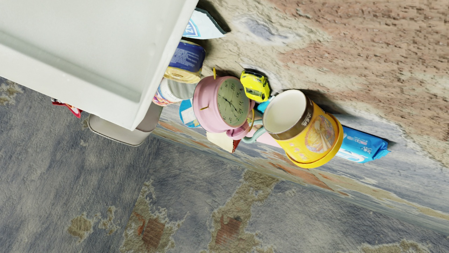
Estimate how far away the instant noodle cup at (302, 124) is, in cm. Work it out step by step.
Opposite edges: (273, 98), (332, 158)
Real size parallel to the image plane ≈ 15.6 cm
Size in pixels = √((332 - 273)² + (158 - 98)²) = 84 px
Focal length ≈ 320 px
Depth = focal length · real size / size in pixels = 320 · 15.6 / 84 = 59.4 cm
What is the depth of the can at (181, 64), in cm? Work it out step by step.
Opposite edges: (192, 42), (179, 82)
Real size parallel to the image plane ≈ 7.3 cm
Size in pixels = √((192 - 179)² + (82 - 42)²) = 42 px
Depth = focal length · real size / size in pixels = 320 · 7.3 / 42 = 55.6 cm
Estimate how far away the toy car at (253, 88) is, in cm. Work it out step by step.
Opposite edges: (256, 73), (256, 102)
Real size parallel to the image plane ≈ 5.5 cm
Size in pixels = 102 - 73 = 29 px
Depth = focal length · real size / size in pixels = 320 · 5.5 / 29 = 60.7 cm
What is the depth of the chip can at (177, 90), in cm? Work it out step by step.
Opposite edges: (152, 101), (197, 82)
Real size parallel to the image plane ≈ 11.7 cm
Size in pixels = √((197 - 152)² + (101 - 82)²) = 49 px
Depth = focal length · real size / size in pixels = 320 · 11.7 / 49 = 76.4 cm
